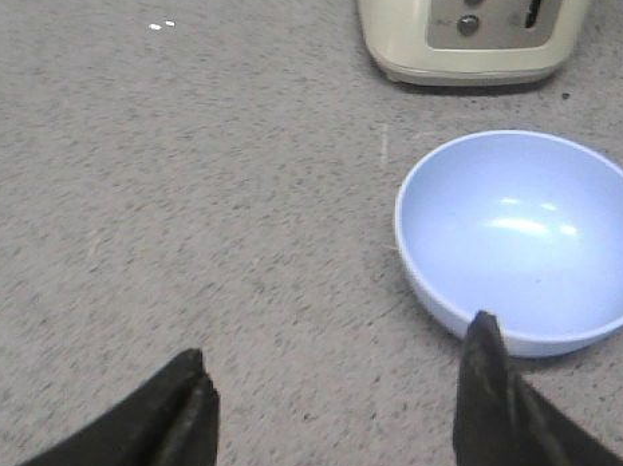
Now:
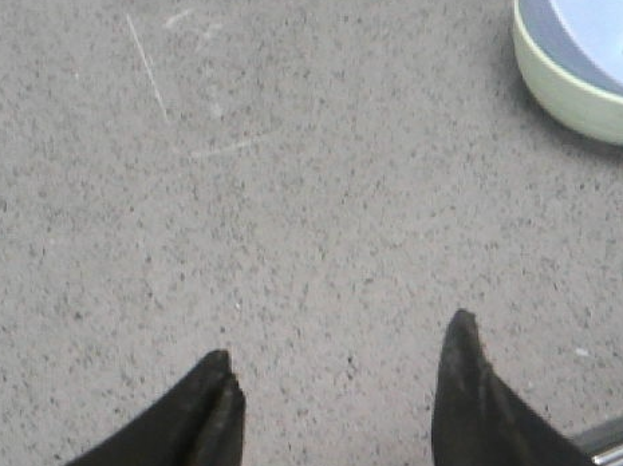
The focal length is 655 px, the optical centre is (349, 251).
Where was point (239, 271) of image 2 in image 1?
hidden
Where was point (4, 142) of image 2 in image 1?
[271, 228]
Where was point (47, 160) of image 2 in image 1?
[305, 255]
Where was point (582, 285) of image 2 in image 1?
out of view
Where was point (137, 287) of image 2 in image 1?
[365, 404]
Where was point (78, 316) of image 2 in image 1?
[308, 417]
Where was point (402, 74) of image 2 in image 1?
out of view
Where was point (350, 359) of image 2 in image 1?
out of view
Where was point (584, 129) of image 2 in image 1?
out of view
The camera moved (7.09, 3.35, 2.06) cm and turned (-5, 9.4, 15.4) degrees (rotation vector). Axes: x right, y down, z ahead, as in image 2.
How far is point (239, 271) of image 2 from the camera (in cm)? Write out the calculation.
In image 1: hidden, so can't triangulate
Estimated depth ≈ 31.7 cm
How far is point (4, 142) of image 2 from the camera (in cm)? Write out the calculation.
In image 1: (271, 228)
Lens distortion: small
Corrected for the turn = (271, 228) rotated by (5, -9.4, -15.4) degrees = (148, 207)
Shift in x = 148 - 4 = 144 px
Pixels from centre = 148 - 349 = -201 px
Depth = (focal length × move right - pixels from centre × move ahead) / shift = (655 × 7.09 - (-201) × 2.06) / 144 = (4643.95 - (-414.06)) / 144 = 5058.01 / 144 = 35.1 cm
